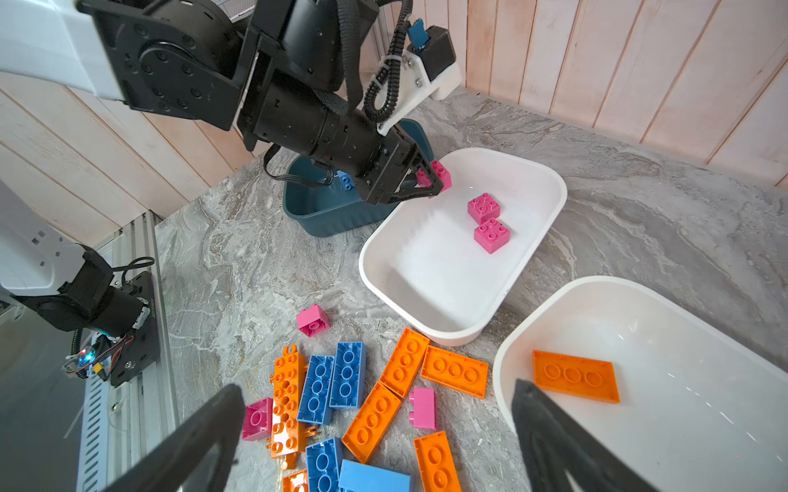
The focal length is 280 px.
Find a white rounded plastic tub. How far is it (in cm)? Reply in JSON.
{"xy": [425, 267], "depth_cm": 37.5}
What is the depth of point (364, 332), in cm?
35.0
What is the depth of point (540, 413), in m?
0.080
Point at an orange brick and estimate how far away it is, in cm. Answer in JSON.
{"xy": [400, 371], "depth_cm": 30.4}
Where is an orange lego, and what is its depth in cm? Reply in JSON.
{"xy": [578, 376], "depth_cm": 25.1}
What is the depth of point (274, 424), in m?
0.296
